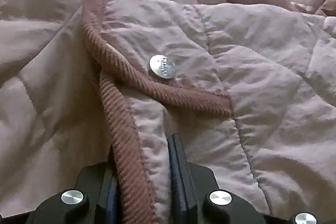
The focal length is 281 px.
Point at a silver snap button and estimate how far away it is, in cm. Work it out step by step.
Position in the image: (161, 66)
Opposite edges: (149, 60), (175, 74)
Apparent size = sqrt((175 - 149)**2 + (74 - 60)**2) = 30 px
Actual size ~ 1.4 cm
Distance from the camera = focal length * actual size / apparent size = 281 * 1.4 / 30 = 13.1 cm
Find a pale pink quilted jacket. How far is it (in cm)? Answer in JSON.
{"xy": [18, 42], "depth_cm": 14.6}
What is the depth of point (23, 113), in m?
0.130
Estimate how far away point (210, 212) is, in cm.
7.3
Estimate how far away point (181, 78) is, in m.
0.138
